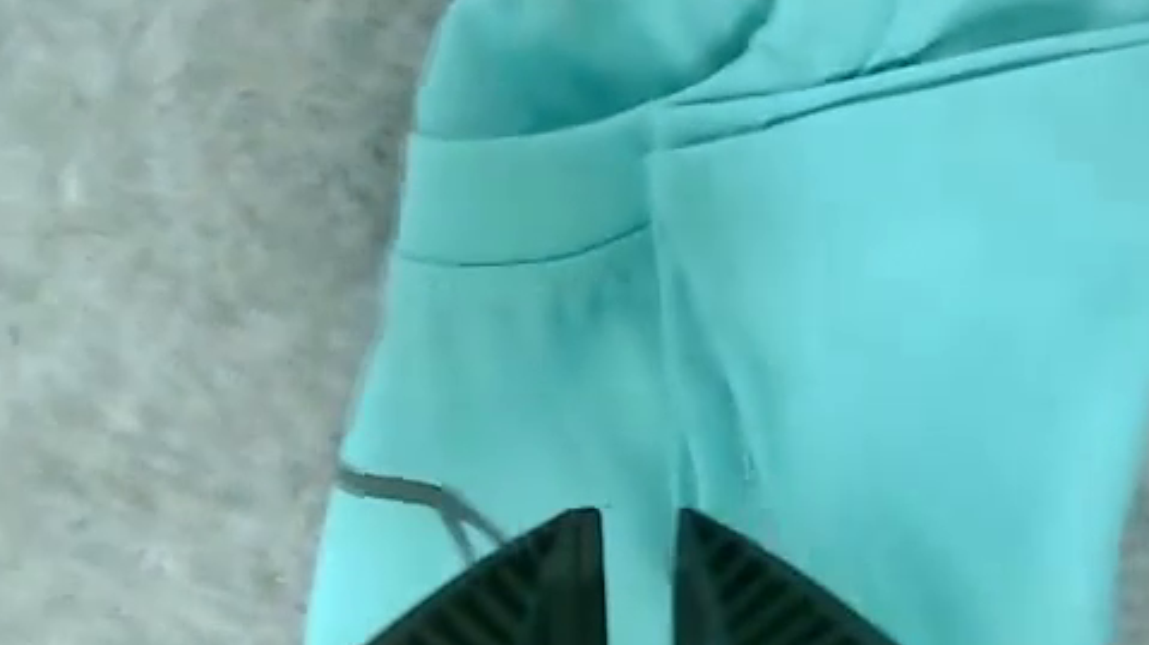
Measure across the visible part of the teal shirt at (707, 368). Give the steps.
Real size ≈ 12.2 cm
Edge pixels: (387, 283), (1136, 482)
Size in the image = √((1136 − 387)² + (482 − 283)²) = 775 px
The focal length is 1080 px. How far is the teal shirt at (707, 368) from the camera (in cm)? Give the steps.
Depth = focal length × real size ÷ size in the image = 1080 × 12.2 ÷ 775 = 17.0 cm
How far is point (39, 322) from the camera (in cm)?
22.1
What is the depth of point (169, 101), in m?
0.210
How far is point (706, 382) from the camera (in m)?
0.163
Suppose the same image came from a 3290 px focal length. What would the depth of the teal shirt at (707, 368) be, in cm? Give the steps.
Depth = focal length × real size ÷ size in the image = 3290 × 12.2 ÷ 775 = 51.8 cm
